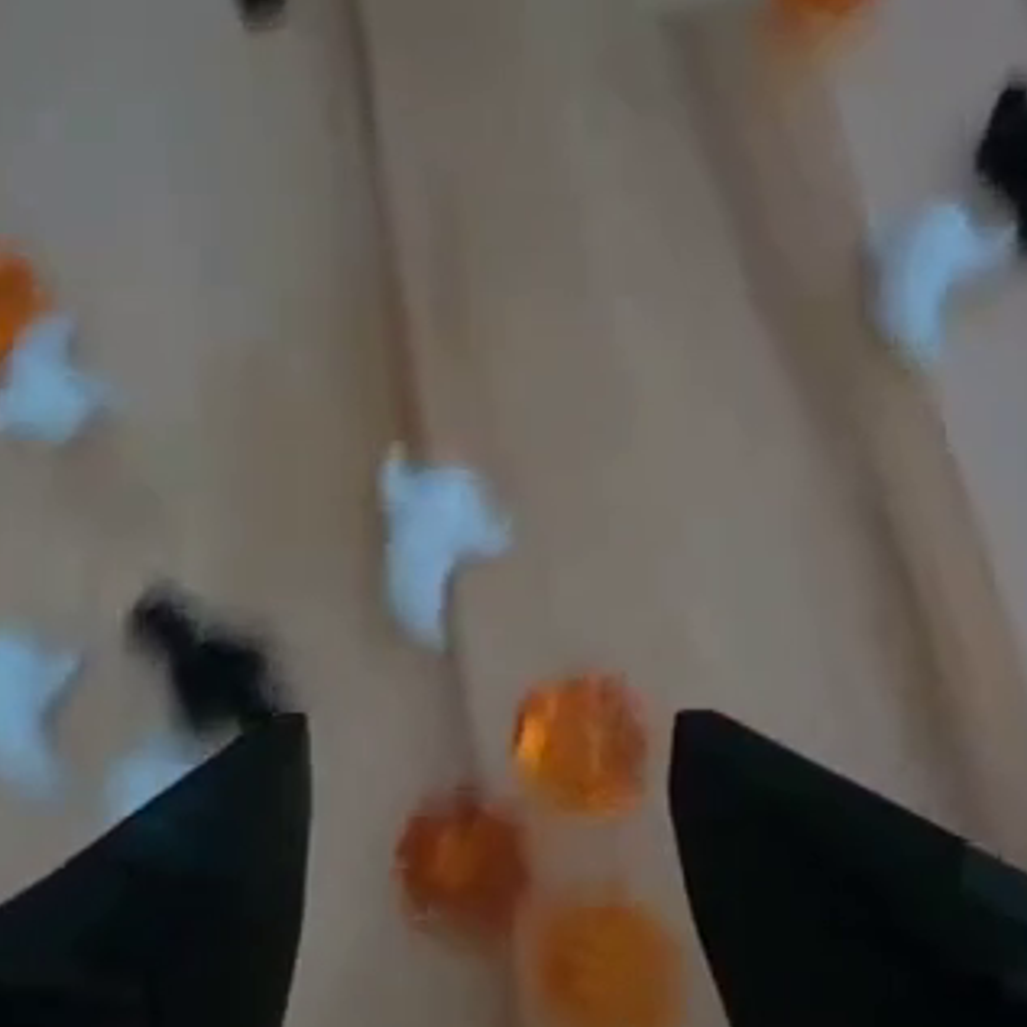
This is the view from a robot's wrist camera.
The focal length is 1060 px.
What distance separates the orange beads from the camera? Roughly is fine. 17 centimeters
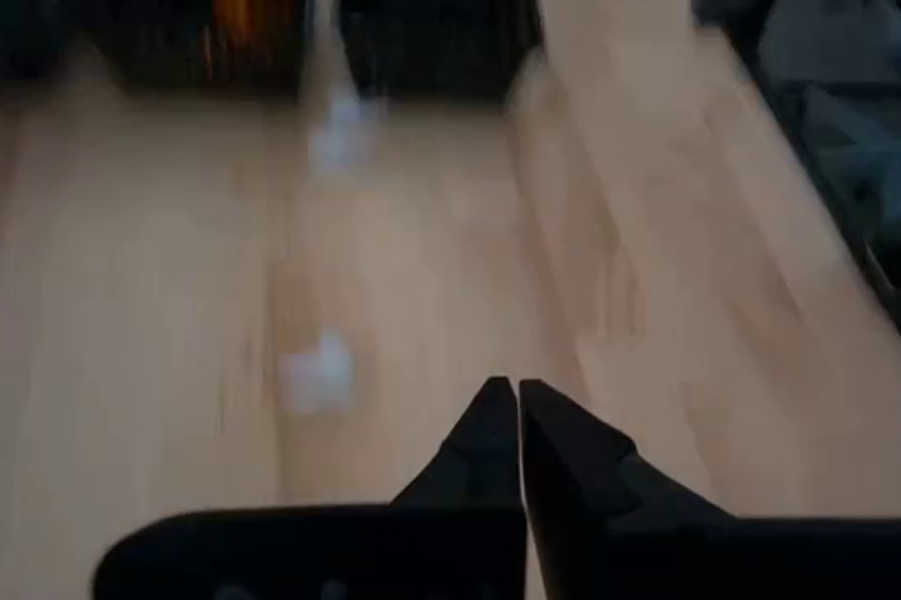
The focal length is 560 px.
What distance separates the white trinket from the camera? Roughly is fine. 24 centimeters
